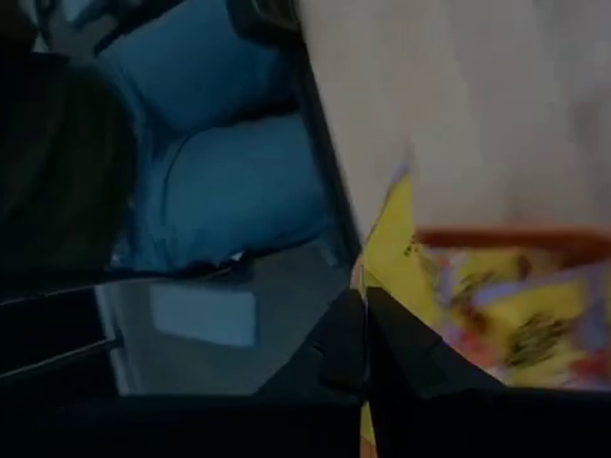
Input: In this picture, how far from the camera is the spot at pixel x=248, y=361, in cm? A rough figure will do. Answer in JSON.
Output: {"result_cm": 142}
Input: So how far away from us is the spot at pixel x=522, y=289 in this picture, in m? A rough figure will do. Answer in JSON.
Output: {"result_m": 0.22}
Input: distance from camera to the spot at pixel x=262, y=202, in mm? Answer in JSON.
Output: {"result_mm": 614}
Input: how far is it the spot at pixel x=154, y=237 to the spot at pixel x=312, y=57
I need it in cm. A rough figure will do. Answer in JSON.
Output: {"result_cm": 47}
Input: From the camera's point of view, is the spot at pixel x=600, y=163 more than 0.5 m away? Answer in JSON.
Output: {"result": false}
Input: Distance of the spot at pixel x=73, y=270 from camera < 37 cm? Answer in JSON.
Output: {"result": false}
